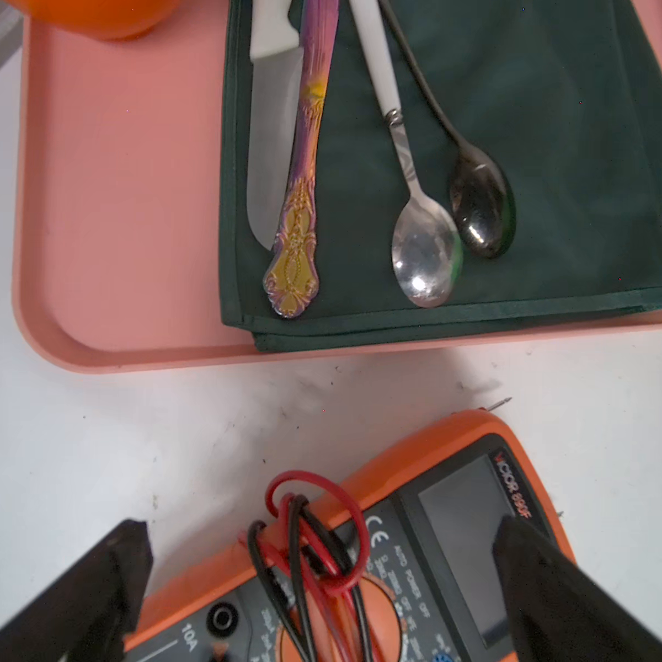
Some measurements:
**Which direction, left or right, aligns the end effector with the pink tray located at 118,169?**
left

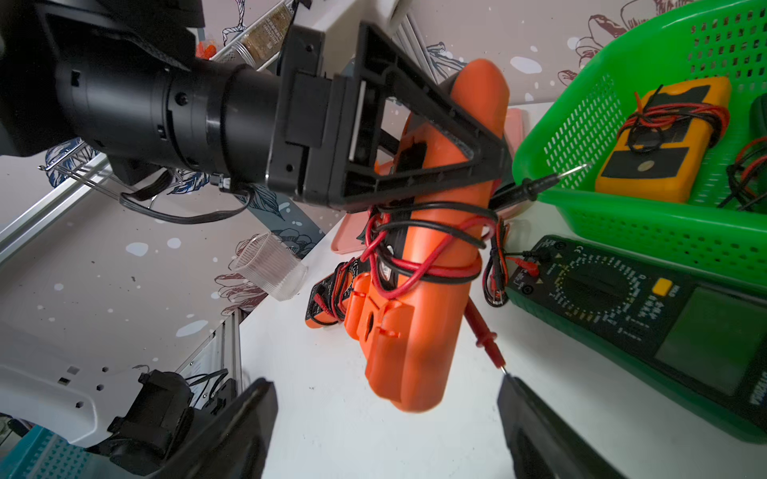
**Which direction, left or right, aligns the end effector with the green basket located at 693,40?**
right

